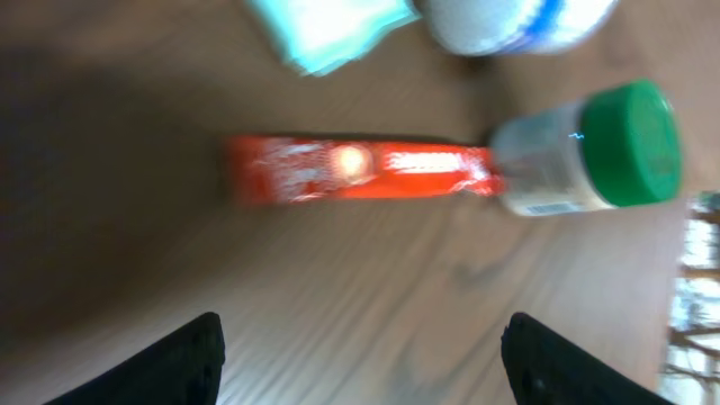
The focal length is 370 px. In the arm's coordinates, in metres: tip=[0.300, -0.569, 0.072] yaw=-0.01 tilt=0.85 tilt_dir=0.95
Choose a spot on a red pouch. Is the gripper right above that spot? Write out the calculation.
Red pouch: at (288, 169)
Spot straight below the gripper: (270, 311)
Gap right in the picture: about -0.004 m
Gap up in the picture: about 0.056 m
Picture right, in the arm's axes = (cos(yaw), sin(yaw)) = (cos(-0.01), sin(-0.01)) = (1.000, -0.010)
Picture up, in the arm's axes = (-sin(yaw), cos(yaw)) = (0.010, 1.000)
Move = gap right * picture right + gap up * picture up = -0.004 * (1.000, -0.010) + 0.056 * (0.010, 1.000) = (-0.003, 0.056) m
Target = tip + move = (0.300, -0.569) + (-0.003, 0.056) = (0.297, -0.513) m
Distance to move = sqrt((-0.003)^2 + 0.056^2) = 0.056 m
Lined up (within 0.02 m)? 0.056 >= 0.02, so no
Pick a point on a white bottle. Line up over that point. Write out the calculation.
White bottle: at (480, 27)
Spot straight below the gripper: (270, 311)
Gap right in the picture: about 0.095 m
Gap up in the picture: about 0.150 m
Picture right, in the arm's axes = (cos(yaw), sin(yaw)) = (cos(-0.01), sin(-0.01)) = (1.000, -0.010)
Picture up, in the arm's axes = (-sin(yaw), cos(yaw)) = (0.010, 1.000)
Move = gap right * picture right + gap up * picture up = 0.095 * (1.000, -0.010) + 0.150 * (0.010, 1.000) = (0.097, 0.149) m
Target = tip + move = (0.300, -0.569) + (0.097, 0.149) = (0.397, -0.420) m
Distance to move = sqrt(0.097^2 + 0.149^2) = 0.178 m
Lined up before the move (within 0.02 m)? 0.178 >= 0.02, so no
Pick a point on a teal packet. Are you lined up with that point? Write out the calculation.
Teal packet: at (326, 32)
Spot straight below the gripper: (270, 311)
Gap right in the picture: about 0.009 m
Gap up in the picture: about 0.120 m
Picture right, in the arm's axes = (cos(yaw), sin(yaw)) = (cos(-0.01), sin(-0.01)) = (1.000, -0.010)
Picture up, in the arm's axes = (-sin(yaw), cos(yaw)) = (0.010, 1.000)
Move = gap right * picture right + gap up * picture up = 0.009 * (1.000, -0.010) + 0.120 * (0.010, 1.000) = (0.010, 0.120) m
Target = tip + move = (0.300, -0.569) + (0.010, 0.120) = (0.310, -0.449) m
Distance to move = sqrt(0.010^2 + 0.120^2) = 0.120 m
Lined up (within 0.02 m)? 0.120 >= 0.02, so no
